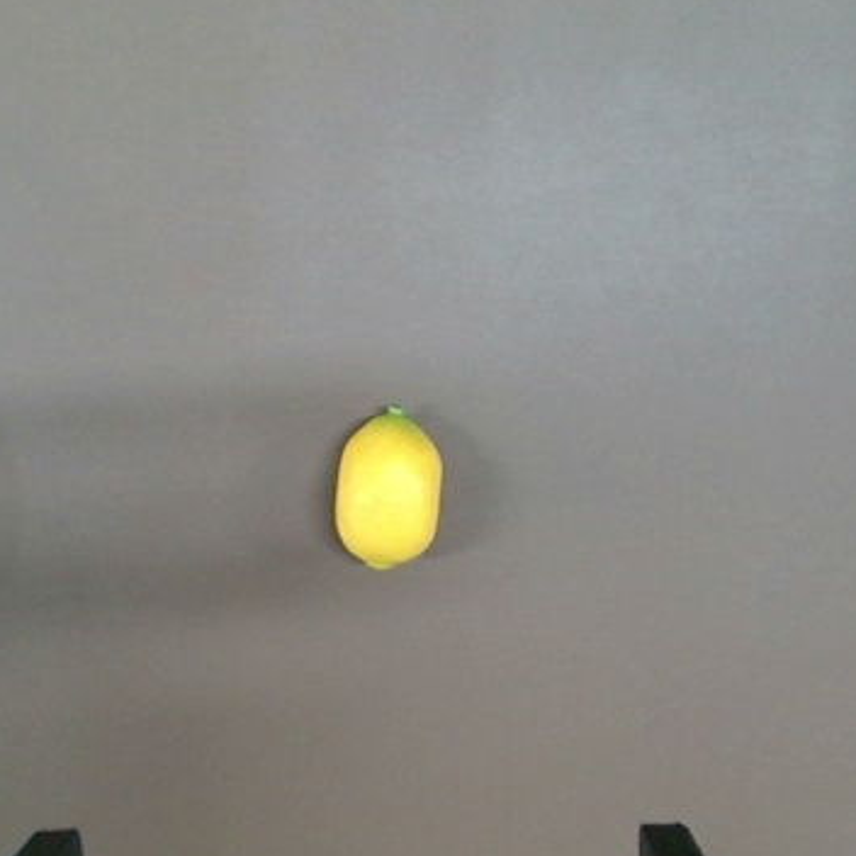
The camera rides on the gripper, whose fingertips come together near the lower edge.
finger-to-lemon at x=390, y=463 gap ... 14 inches.
